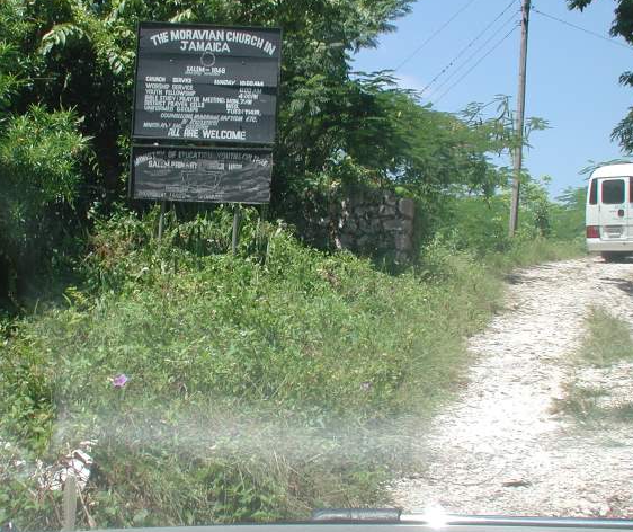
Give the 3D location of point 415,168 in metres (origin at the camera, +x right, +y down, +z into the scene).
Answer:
(1.49, -1.47, 12.60)

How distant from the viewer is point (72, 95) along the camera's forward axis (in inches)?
432

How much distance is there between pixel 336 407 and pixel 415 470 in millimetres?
711

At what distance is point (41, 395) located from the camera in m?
5.54

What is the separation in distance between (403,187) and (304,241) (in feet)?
5.85

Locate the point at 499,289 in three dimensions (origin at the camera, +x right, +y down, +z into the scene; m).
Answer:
(2.70, 0.34, 12.29)

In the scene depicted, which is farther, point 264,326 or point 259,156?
point 259,156

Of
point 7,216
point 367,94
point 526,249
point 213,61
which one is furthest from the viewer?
point 526,249

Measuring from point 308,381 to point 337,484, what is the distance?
104 centimetres

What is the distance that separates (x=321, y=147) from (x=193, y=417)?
25.8 ft

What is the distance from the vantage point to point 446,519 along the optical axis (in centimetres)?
278

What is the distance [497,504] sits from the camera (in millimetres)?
5268

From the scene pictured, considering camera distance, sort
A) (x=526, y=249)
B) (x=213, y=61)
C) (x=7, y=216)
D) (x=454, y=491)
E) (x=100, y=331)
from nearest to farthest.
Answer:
1. (x=454, y=491)
2. (x=100, y=331)
3. (x=7, y=216)
4. (x=213, y=61)
5. (x=526, y=249)

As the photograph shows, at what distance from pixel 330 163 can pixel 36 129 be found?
191 inches

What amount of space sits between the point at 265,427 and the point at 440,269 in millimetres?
6732

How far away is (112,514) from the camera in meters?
4.63

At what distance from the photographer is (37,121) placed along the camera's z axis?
893 centimetres

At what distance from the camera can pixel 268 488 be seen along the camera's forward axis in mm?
4964

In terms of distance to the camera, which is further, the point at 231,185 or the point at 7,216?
the point at 231,185

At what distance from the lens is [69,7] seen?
10.6 meters

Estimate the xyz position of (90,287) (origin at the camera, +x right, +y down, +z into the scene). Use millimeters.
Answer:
(-2408, 234, 8888)

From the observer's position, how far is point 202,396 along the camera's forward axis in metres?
5.56

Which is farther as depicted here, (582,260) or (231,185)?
(582,260)
